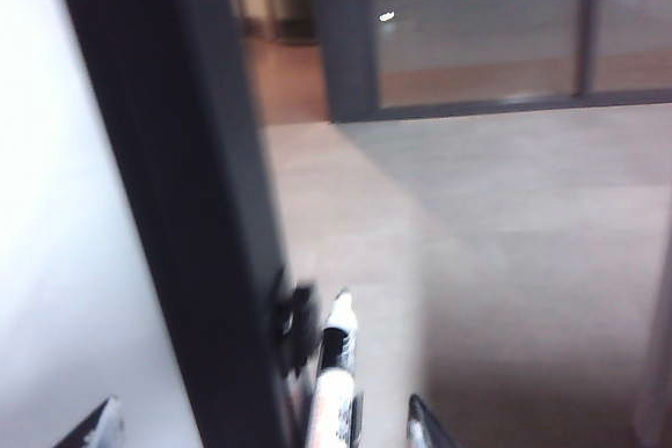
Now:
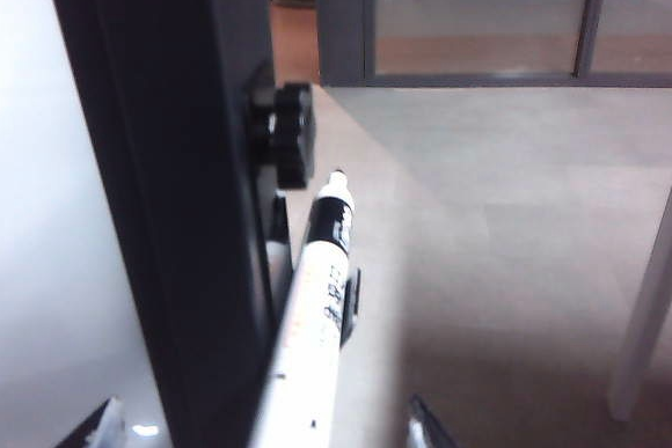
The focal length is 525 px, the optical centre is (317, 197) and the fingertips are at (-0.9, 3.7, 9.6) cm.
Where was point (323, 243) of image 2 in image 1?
[332, 373]
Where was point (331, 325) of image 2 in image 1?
[341, 447]
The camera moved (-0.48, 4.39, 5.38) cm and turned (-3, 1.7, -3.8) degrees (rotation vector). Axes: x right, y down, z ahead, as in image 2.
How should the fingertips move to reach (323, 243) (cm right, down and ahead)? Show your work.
In image 1: (332, 373)
Lens distortion: small
Corrected for the turn = (332, 373) rotated by (3, -1.7, 3.8) degrees = (306, 343)
Shift in y = 343 − 243 = 100 px
Pixels from centre = 343 − 197 = 146 px
Depth = (focal length × move down − pixels from centre × move ahead) / shift = (525 × 4.39 − 146 × 5.38) / 100 = (2304.75 − 785.48) / 100 = 1519.27 / 100 = 15.2 cm
Right of the camera = (x − centre x) × depth / focal length = (323 − 317) × 15.2 / 525 = 0.2 cm
Down from the camera = (y − centre y) × depth / focal length = (243 − 197) × 15.2 / 525 = 1.3 cm
From the fingertips = (right, down, depth) − fingertips = (0.2, 1.3, 15.2) − (-0.9, 3.7, 9.6) = (1.1, -2.4, 5.6) cm
Between the fingers? no
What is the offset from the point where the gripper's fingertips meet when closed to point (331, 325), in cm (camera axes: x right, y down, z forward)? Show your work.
In image 1: (341, 447)
Lens distortion: small
Corrected for the turn = (341, 447) rotated by (3, -1.7, 3.8) degrees = (310, 414)
Shift in y = 414 − 325 = 89 px
Pixels from centre = 414 − 197 = 217 px
Depth = (focal length × move down − pixels from centre × move ahead) / shift = (525 × 4.39 − 217 × 5.38) / 89 = (2304.75 − 1167.46) / 89 = 1137.29 / 89 = 12.8 cm
Right of the camera = (x − centre x) × depth / focal length = (331 − 317) × 12.8 / 525 = 0.3 cm
Down from the camera = (y − centre y) × depth / focal length = (325 − 197) × 12.8 / 525 = 3.1 cm
From the fingertips = (right, down, depth) − fingertips = (0.3, 3.1, 12.8) − (-0.9, 3.7, 9.6) = (1.2, -0.6, 3.2) cm
Between the fingers? no
